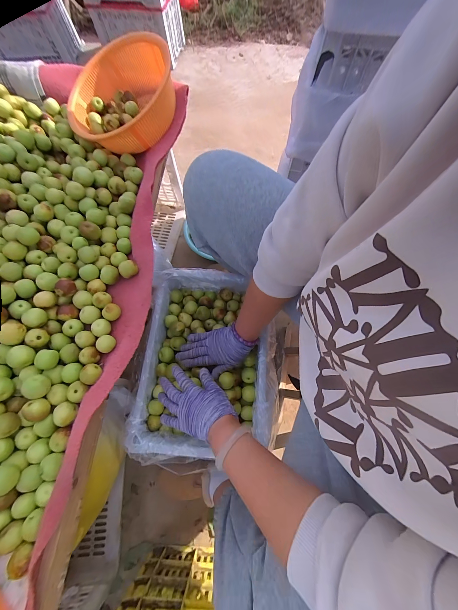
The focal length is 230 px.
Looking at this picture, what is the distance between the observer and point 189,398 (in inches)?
16.17

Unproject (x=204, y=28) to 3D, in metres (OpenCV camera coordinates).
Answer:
(-0.114, -1.297, 1.080)

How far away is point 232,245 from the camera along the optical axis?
1.339 ft

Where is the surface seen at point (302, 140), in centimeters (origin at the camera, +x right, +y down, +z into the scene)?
(18.8, -42.3, 59.2)

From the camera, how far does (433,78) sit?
4.58 inches

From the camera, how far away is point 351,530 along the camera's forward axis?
0.665 feet

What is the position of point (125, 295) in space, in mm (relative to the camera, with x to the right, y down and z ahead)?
(-201, -18, 447)

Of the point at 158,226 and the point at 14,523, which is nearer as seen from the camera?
the point at 14,523

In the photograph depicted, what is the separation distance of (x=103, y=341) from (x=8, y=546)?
278 mm

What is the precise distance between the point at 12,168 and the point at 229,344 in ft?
1.844

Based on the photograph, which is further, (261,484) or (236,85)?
(236,85)

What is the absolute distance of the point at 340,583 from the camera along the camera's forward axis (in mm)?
178

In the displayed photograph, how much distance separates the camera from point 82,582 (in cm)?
54.9

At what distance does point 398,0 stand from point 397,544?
76.1 centimetres

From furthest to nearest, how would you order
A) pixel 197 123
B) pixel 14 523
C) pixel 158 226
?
pixel 197 123 → pixel 158 226 → pixel 14 523

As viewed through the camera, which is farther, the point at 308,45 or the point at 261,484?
the point at 308,45

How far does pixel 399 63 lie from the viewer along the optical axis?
0.435 feet

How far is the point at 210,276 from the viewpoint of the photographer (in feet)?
1.992

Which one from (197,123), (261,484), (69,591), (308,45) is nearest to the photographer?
(261,484)

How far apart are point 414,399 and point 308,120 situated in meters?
0.642

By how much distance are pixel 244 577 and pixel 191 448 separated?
208 mm

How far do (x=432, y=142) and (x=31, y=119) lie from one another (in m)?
0.795

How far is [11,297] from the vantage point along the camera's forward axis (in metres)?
0.385
